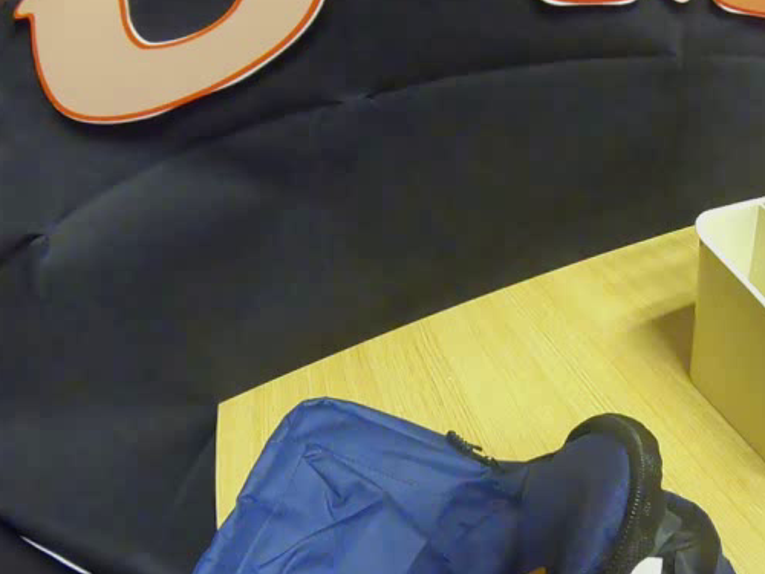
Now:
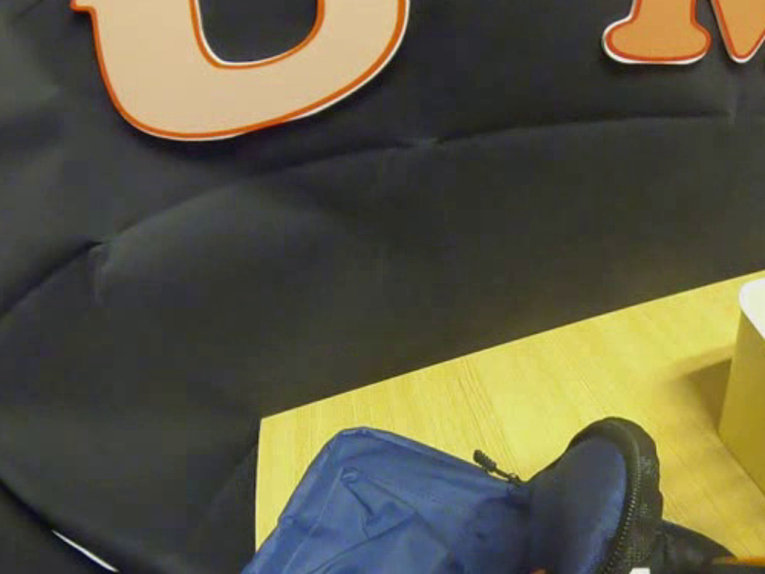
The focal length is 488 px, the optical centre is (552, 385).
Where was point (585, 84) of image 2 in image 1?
[517, 29]
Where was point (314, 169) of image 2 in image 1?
[244, 137]
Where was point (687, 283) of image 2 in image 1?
[646, 229]
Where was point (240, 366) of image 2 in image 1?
[190, 349]
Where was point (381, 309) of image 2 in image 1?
[327, 277]
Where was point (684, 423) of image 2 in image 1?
[653, 369]
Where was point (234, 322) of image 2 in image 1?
[179, 304]
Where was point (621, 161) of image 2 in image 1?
[563, 104]
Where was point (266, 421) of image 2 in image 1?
[223, 405]
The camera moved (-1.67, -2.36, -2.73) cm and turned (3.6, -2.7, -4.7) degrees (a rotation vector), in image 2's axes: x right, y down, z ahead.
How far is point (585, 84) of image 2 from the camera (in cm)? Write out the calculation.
Match in image 1: (517, 29)
Lens distortion: too large to triangulate
Depth ≈ 38.3 cm
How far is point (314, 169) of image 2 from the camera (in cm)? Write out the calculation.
Match in image 1: (244, 137)
Lens distortion: too large to triangulate
Depth ≈ 37.7 cm
